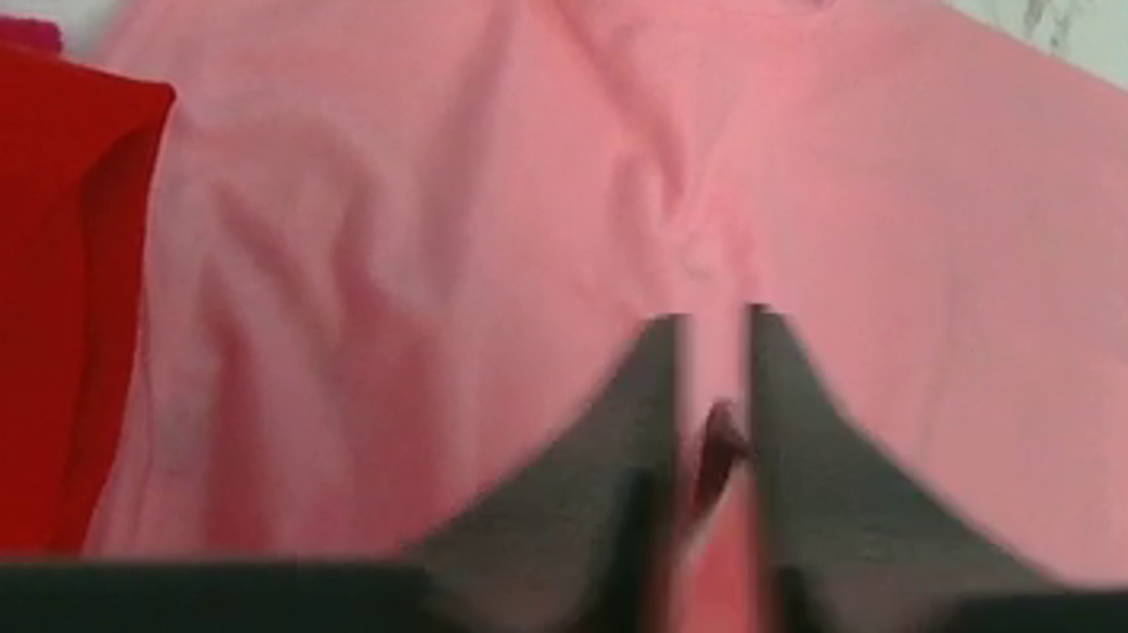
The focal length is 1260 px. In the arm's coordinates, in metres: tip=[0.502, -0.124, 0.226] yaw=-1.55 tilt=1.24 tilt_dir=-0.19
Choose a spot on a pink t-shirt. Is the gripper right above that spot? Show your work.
Pink t-shirt: at (503, 113)
Going straight down, the gripper lands at: (290, 467)
Error right in the picture ≈ 0.051 m
Error up in the picture ≈ 0.104 m
Picture right, in the arm's axes = (cos(yaw), sin(yaw)) = (cos(-1.55), sin(-1.55)) = (0.021, -1.000)
Picture up, in the arm's axes = (-sin(yaw), cos(yaw)) = (1.000, 0.021)
Move = error right · picture right + error up · picture up = 0.051 · (0.021, -1.000) + 0.104 · (1.000, 0.021) = (0.105, -0.049) m
New position = tip + move = (0.502, -0.124) + (0.105, -0.049) = (0.607, -0.173) m
Distance to move = √(0.105² + (-0.049)²) = 0.116 m
Lined up (within 0.02 m)? 0.116 ≥ 0.02, so no
